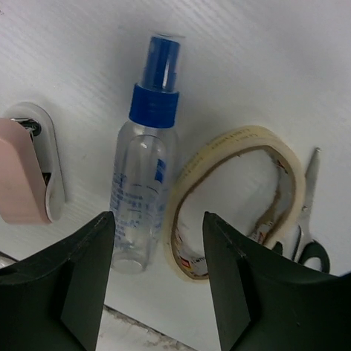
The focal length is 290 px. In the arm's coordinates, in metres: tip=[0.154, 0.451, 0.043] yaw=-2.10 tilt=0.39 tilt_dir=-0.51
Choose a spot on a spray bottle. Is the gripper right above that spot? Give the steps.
Spray bottle: pixel (141, 200)
Where the gripper would land: (157, 203)
Gap right in the image ≈ -0.008 m
Gap up in the image ≈ 0.004 m
Image right, in the arm's axes = (cos(yaw), sin(yaw)) = (cos(-2.10), sin(-2.10)) = (-0.505, -0.863)
Image up, in the arm's axes = (-sin(yaw), cos(yaw)) = (0.863, -0.505)
Move = gap right × image right + gap up × image up = -0.008 × (-0.505, -0.863) + 0.004 × (0.863, -0.505) = (0.007, 0.005) m
New position = tip + move = (0.154, 0.451) + (0.007, 0.005) = (0.161, 0.456) m
Length of the move = √(0.007² + 0.005²) = 0.009 m
Lined up (within 0.02 m)? 0.009 < 0.02, so yes
